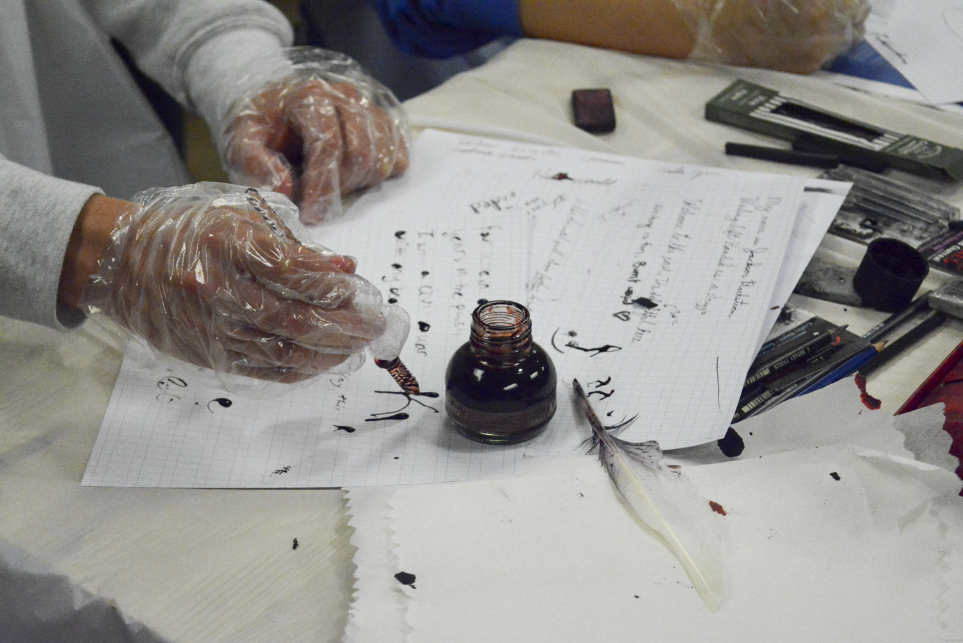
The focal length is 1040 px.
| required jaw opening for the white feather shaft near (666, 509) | 26 mm |
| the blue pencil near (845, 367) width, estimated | 7 mm |
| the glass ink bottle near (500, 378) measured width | 52 mm |
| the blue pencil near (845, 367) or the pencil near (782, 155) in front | the blue pencil |
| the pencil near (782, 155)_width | 9 mm |
